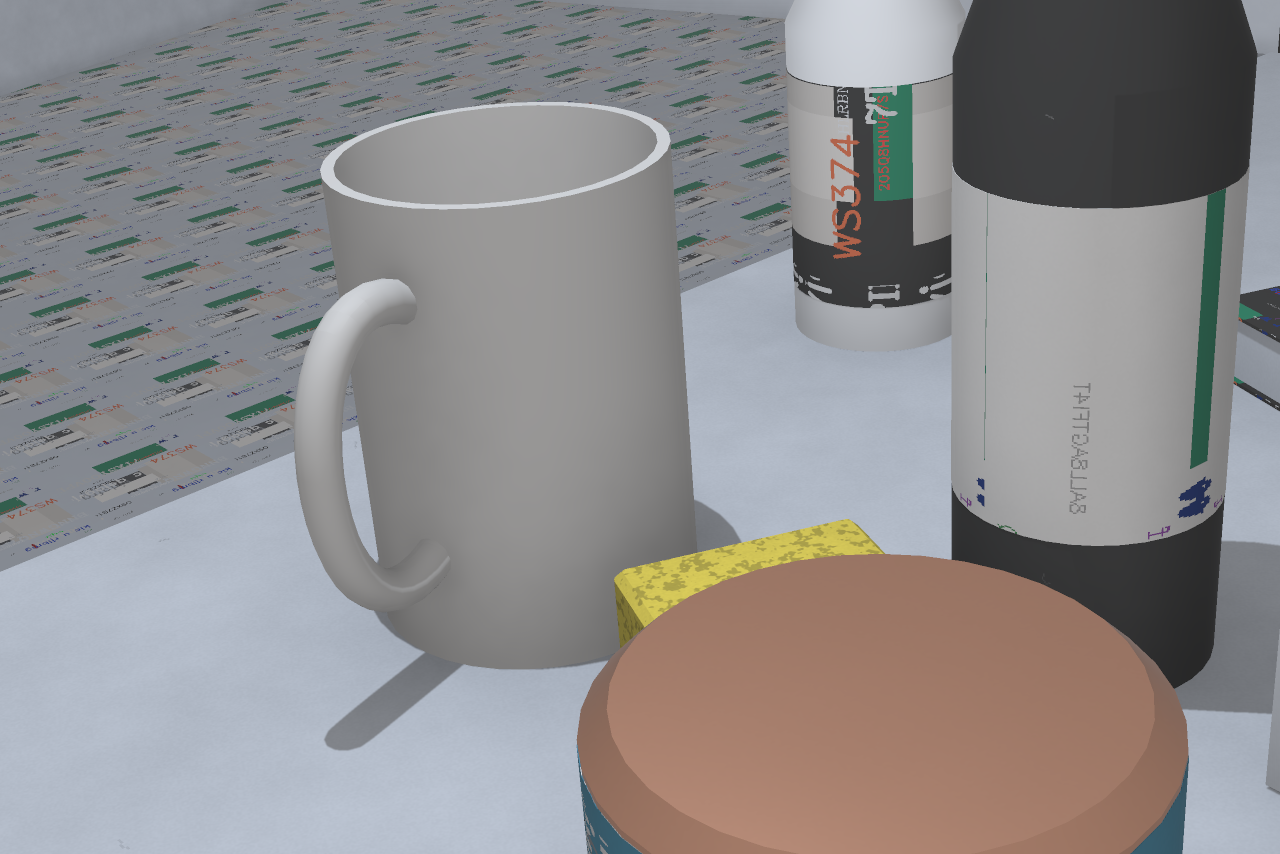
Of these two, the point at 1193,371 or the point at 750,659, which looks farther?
the point at 1193,371

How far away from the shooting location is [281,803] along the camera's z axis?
0.40 metres

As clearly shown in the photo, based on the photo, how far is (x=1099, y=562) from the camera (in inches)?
15.52

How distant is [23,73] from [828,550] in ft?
12.66

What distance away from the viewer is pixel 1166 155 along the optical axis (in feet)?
1.17

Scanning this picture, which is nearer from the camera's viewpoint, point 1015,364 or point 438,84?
point 1015,364

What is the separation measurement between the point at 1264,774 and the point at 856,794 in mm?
206

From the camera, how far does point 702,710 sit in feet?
0.74

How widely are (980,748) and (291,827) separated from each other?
0.21 metres

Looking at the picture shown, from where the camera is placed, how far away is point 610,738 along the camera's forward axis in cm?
22.2

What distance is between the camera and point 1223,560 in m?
0.46

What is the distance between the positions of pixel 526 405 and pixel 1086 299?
12.2 cm

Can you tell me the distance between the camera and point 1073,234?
1.195 feet

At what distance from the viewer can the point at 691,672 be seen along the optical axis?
0.23 metres

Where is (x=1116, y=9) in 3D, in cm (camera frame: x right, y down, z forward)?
(9.0, -7.8, 34.9)

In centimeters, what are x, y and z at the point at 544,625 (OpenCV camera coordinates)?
(-2.2, 4.6, 43.3)

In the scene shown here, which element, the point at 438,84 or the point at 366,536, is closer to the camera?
the point at 366,536
